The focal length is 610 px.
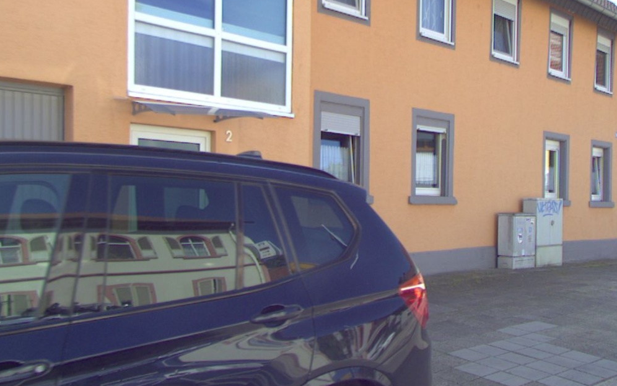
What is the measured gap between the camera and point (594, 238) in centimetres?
1540

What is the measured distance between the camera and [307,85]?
30.3 ft

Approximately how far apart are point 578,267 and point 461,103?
4.12m

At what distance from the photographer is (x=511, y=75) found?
12.9 metres

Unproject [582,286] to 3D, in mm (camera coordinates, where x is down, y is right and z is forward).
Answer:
(1437, 4387, 9761)

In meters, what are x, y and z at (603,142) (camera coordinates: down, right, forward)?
(-1.25, 7.58, 15.76)

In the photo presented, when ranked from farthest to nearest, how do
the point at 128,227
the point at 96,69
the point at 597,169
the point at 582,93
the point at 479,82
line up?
1. the point at 597,169
2. the point at 582,93
3. the point at 479,82
4. the point at 96,69
5. the point at 128,227

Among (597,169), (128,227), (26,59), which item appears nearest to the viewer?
(128,227)

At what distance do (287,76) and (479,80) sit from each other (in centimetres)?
583

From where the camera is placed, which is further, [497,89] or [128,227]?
[497,89]

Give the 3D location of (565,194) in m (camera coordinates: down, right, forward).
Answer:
(0.04, 6.17, 14.68)

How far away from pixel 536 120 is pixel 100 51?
1040cm

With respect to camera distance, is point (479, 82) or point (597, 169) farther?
point (597, 169)

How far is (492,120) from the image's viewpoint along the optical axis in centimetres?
1249

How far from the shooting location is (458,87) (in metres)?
11.7

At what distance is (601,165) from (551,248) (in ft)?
15.1

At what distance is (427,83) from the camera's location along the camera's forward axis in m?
11.1

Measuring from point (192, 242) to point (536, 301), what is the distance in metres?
7.41

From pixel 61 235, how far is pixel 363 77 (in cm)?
846

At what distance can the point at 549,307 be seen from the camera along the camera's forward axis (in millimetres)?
8281

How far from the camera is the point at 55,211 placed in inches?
81.3

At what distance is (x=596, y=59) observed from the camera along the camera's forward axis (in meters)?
15.5

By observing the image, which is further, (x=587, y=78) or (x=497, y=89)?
(x=587, y=78)
